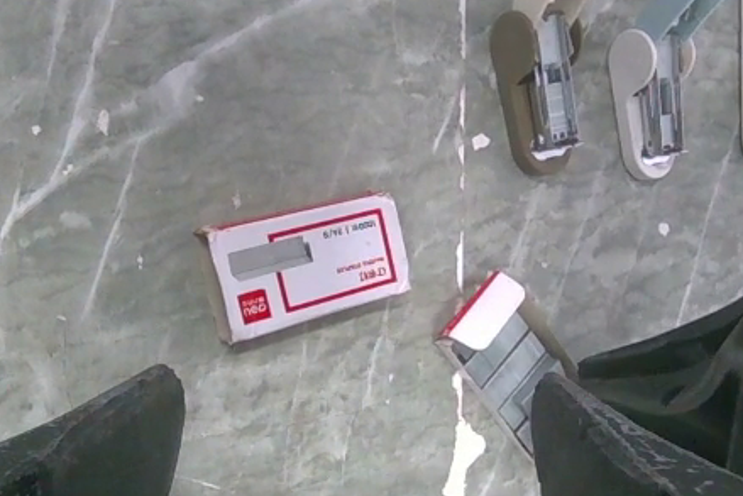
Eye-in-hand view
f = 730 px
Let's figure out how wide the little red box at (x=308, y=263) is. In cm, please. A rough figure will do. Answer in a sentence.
A gripper closing on the little red box at (x=308, y=263) needs an opening of about 4 cm.
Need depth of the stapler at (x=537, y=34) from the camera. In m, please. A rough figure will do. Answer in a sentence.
In this image, the depth of the stapler at (x=537, y=34) is roughly 0.28 m.
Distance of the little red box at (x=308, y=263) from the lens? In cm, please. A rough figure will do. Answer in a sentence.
The little red box at (x=308, y=263) lies at roughly 25 cm from the camera.
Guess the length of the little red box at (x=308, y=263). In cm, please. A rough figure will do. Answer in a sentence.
The span of the little red box at (x=308, y=263) along its longest direction is 7 cm.
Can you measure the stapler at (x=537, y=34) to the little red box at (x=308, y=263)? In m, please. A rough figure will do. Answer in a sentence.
Measured point to point, the stapler at (x=537, y=34) and the little red box at (x=308, y=263) are 0.13 m apart.
